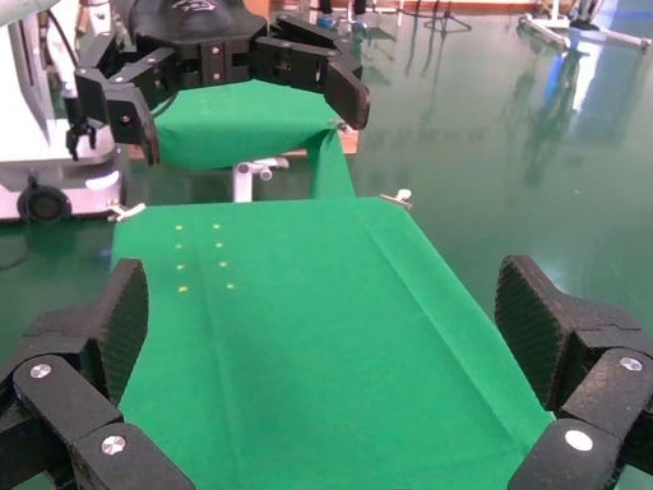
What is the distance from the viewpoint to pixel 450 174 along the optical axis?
8.487 feet

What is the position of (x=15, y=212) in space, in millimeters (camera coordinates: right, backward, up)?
(-1076, -1849, 113)

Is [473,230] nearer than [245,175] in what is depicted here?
No

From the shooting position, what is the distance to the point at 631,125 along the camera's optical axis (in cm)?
310.5

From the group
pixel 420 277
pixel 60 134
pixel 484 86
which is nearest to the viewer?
pixel 420 277

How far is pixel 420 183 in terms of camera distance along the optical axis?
8.215 feet

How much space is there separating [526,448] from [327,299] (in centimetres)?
34.3

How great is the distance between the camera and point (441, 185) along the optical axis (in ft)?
8.183

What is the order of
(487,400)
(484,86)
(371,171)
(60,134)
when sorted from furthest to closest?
(484,86) > (371,171) > (60,134) > (487,400)

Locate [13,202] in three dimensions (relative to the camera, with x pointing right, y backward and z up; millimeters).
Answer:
(-1074, -1830, 147)

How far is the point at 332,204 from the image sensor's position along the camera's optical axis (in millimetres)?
1099

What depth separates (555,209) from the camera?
7.681 ft

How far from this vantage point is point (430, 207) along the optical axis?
7.679 ft

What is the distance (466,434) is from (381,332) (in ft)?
0.631

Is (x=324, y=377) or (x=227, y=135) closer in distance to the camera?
(x=324, y=377)

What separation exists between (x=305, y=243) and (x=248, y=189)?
0.674 meters

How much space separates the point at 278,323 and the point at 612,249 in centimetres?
173.5

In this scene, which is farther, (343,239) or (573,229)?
(573,229)

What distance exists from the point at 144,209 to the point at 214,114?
49.9cm

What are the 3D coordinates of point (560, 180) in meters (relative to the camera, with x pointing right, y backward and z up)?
(1.046, -2.566, 0.290)

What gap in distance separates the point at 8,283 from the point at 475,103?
105.05 inches

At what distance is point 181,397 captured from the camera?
2.214 ft

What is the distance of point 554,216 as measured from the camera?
2303 millimetres
